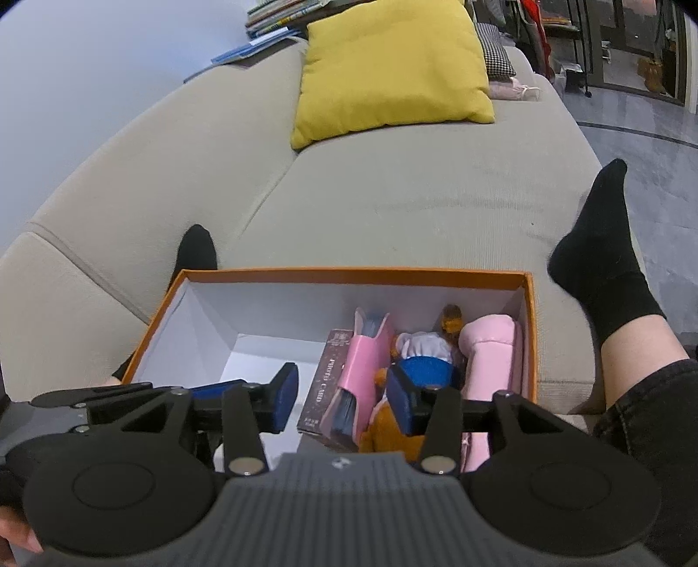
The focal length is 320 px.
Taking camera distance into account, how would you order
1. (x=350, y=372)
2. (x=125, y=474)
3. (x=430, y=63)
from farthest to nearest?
(x=430, y=63) → (x=350, y=372) → (x=125, y=474)

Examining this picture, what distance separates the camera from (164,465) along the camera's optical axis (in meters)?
0.050

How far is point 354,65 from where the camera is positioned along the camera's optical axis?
1.876ft

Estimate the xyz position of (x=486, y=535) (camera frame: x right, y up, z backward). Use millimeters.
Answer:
(22, -36, -36)

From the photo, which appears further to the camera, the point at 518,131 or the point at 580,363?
the point at 518,131

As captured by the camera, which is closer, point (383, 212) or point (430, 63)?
point (383, 212)

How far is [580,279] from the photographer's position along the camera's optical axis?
0.266 metres

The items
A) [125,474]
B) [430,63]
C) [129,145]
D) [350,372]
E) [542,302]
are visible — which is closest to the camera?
[125,474]

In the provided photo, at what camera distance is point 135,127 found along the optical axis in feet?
1.410

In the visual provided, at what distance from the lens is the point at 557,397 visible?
0.235 meters

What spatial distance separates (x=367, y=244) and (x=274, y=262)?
13.2 cm

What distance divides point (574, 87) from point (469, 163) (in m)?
1.810

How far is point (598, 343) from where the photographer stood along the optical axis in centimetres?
23.8

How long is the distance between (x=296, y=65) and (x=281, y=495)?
0.935 meters

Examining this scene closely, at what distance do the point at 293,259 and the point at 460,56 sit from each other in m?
0.513

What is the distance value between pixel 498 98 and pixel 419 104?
241mm

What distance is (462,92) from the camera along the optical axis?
0.482 meters

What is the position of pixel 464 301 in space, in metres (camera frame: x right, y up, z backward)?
(0.080, -0.004, -0.204)

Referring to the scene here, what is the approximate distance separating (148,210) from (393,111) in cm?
46.8

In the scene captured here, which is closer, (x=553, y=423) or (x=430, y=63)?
(x=553, y=423)

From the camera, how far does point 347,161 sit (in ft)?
1.797

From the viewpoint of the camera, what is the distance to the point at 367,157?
1.750ft

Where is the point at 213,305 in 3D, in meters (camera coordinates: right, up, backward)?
(-0.130, -0.010, -0.308)
